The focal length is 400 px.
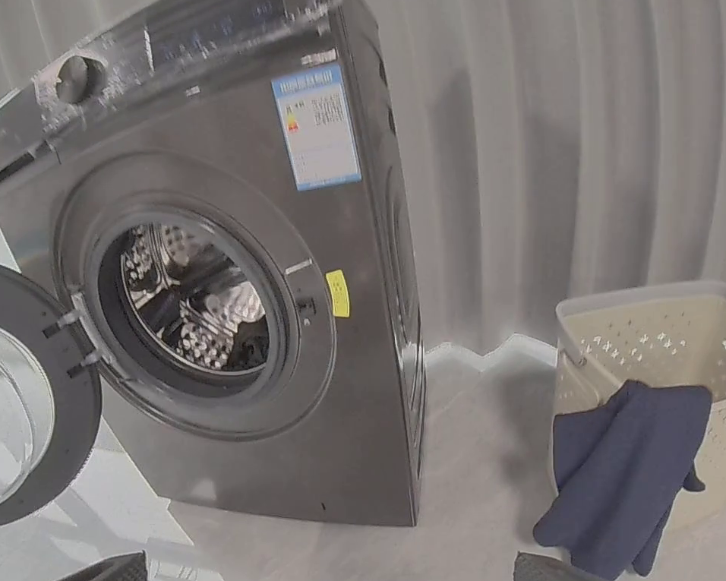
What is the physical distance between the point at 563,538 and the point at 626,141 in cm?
83.8

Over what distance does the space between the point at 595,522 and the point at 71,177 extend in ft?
2.737

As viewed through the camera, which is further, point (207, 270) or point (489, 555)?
point (207, 270)

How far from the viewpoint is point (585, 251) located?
2.948ft

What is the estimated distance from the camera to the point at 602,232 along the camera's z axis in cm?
89.3

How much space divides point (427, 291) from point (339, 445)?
1.904 ft

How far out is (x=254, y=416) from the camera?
56.3 cm

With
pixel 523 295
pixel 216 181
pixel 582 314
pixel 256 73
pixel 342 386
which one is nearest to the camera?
pixel 256 73

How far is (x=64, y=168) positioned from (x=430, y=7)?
0.760m

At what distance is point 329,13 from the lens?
319 mm

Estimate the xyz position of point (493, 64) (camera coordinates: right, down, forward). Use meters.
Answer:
(0.283, -0.490, 0.794)

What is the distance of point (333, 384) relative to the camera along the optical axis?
504mm

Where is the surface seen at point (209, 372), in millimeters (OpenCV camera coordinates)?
(-262, 136, 632)

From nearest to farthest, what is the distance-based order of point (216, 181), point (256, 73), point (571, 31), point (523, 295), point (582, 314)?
1. point (256, 73)
2. point (216, 181)
3. point (582, 314)
4. point (571, 31)
5. point (523, 295)

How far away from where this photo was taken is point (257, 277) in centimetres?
45.5

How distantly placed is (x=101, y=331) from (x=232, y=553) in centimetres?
48.6

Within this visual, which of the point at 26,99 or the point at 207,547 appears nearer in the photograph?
the point at 26,99

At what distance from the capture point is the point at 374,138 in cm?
40.6

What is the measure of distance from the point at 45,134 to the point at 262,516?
763 mm

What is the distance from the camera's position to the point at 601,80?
75.6 centimetres

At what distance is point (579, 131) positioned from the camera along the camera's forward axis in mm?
794

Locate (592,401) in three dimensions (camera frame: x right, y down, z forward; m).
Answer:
(0.306, 0.135, 0.470)
